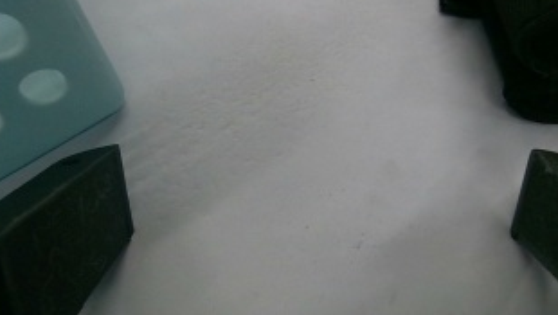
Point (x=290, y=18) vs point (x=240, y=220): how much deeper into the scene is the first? 1.2 inches
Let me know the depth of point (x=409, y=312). 3.4 inches
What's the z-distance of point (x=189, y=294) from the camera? 3.5 inches
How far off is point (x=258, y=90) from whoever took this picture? 4.5 inches
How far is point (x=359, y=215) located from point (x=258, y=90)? 1.8 inches
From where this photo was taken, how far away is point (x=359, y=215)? 3.8 inches
